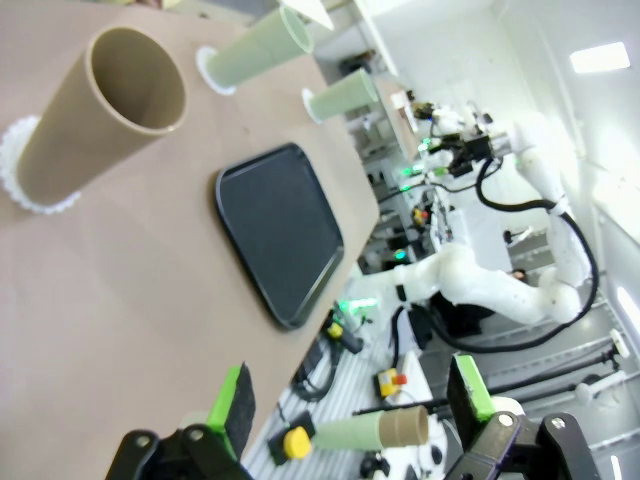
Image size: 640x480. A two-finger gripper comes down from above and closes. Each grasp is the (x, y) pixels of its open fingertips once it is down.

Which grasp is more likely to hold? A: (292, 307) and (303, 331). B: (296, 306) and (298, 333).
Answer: A

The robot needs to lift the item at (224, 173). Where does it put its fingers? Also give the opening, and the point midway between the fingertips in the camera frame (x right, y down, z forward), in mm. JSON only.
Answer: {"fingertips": [[228, 159], [237, 178]], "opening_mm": 32, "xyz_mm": [-127, -115, 526]}

